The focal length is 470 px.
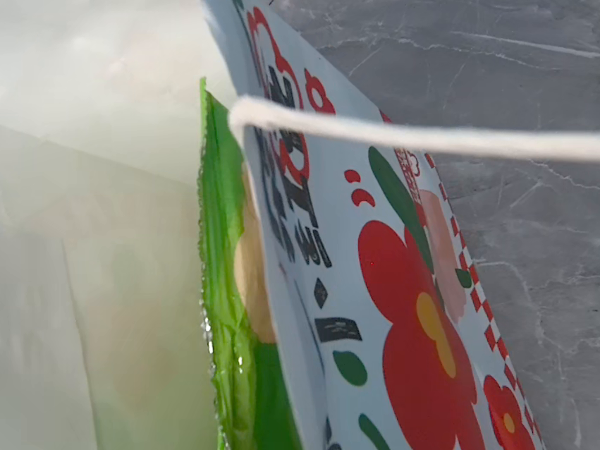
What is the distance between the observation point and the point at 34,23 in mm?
138

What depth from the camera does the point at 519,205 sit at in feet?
1.175

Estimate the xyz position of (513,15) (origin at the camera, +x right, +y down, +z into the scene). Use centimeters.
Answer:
(19.6, -17.9, 42.1)

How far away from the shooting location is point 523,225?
35.2 cm

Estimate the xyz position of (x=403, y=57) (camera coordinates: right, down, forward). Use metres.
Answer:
(0.099, -0.148, 0.443)

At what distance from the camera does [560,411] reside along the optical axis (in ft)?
0.991

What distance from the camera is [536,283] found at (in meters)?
0.334

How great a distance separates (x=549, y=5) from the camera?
0.414 metres

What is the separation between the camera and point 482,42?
1.382 feet

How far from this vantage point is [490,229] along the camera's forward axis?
359 millimetres

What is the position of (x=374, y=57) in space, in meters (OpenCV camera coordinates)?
(0.073, -0.151, 0.452)

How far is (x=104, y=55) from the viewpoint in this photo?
0.147 metres
